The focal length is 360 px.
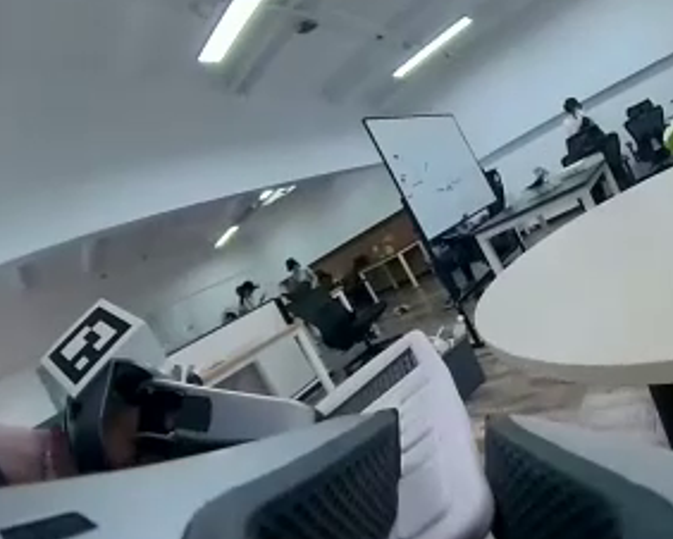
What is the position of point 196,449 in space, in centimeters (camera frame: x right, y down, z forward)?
(-8.0, 9.8, 19.4)

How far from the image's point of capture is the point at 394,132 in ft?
7.984

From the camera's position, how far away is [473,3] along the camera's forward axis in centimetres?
384.4

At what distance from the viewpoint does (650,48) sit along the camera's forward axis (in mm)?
3064

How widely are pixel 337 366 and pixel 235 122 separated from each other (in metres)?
3.130

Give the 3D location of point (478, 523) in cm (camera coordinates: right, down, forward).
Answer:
(3.4, 6.9, 8.2)

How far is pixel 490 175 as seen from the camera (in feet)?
10.791

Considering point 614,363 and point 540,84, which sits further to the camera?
point 540,84

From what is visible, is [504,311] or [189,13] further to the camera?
[189,13]

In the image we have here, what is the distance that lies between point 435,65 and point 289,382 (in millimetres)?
5016

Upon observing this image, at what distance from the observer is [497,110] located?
4.693m

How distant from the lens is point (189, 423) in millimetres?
197

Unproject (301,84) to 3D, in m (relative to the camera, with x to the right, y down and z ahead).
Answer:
(-0.579, -2.570, 4.812)

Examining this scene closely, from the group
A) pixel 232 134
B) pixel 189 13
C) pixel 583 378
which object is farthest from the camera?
pixel 232 134

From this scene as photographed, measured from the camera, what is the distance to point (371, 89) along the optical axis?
5.436 m

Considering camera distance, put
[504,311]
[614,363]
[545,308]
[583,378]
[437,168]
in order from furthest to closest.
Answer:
1. [437,168]
2. [504,311]
3. [545,308]
4. [583,378]
5. [614,363]

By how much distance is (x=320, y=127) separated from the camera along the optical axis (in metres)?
5.168

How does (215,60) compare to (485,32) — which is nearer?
(215,60)

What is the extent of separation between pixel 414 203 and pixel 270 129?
10.037ft

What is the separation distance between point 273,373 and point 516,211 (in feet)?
8.663

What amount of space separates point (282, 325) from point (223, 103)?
9.110 ft

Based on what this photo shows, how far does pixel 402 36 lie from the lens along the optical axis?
440.6cm

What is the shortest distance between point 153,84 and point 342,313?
3.317 m
